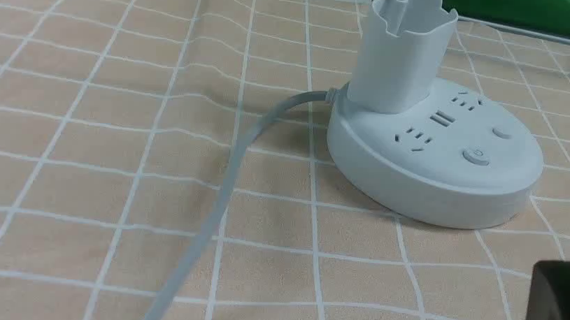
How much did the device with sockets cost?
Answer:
Can't tell from the photo
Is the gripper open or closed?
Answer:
Can't tell, too little is visible
How far off is the table lamp at pixel (433, 168) from whoever took this picture?
Answer:
344 mm
Kindly provide the distance between the point at (85, 220) and the point at (138, 171).
Answer:
44 mm
Please give distance of the table lamp at pixel (433, 168) from the point at (368, 85).
Answer:
66 mm
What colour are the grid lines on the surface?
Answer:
The grid lines are white.
